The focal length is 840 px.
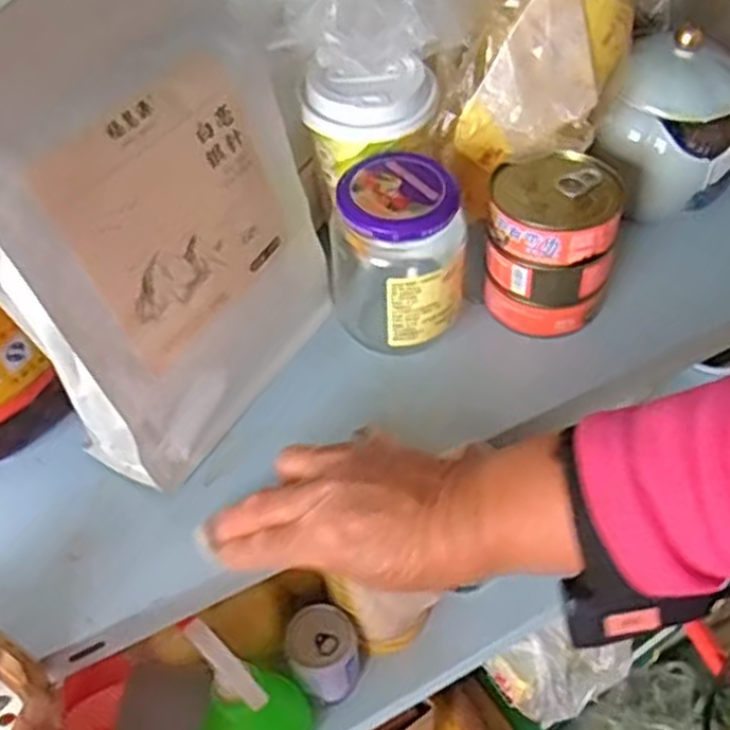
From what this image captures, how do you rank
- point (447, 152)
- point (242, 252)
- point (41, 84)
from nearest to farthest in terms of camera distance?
point (41, 84) → point (242, 252) → point (447, 152)

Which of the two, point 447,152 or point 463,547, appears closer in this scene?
point 463,547

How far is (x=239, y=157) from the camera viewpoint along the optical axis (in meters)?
0.464

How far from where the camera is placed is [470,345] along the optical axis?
0.570 metres

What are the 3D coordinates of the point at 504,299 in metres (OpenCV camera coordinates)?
(0.093, -0.044, 0.554)

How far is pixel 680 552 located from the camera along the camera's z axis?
0.361m

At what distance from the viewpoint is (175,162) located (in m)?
0.431

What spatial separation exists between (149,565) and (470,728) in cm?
70.6

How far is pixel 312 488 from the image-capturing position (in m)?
0.430

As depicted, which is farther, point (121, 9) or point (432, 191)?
point (432, 191)

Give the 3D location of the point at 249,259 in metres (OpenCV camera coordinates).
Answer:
(-0.066, -0.061, 0.489)

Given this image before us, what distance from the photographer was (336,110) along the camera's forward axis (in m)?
0.501

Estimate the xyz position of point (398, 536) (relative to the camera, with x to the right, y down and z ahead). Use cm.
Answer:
(1.7, 8.3, 41.0)

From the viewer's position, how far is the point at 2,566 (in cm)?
47.8

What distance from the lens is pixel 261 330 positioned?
20.42 inches

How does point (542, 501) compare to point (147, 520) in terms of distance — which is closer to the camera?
point (542, 501)

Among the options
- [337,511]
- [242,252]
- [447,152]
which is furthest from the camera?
[447,152]

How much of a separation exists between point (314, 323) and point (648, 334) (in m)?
0.327

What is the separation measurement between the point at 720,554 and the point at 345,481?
0.581 ft

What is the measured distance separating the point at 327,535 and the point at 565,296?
0.749 ft

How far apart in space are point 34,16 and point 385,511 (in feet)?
0.904

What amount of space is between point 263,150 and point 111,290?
125 mm

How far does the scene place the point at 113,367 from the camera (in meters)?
0.437
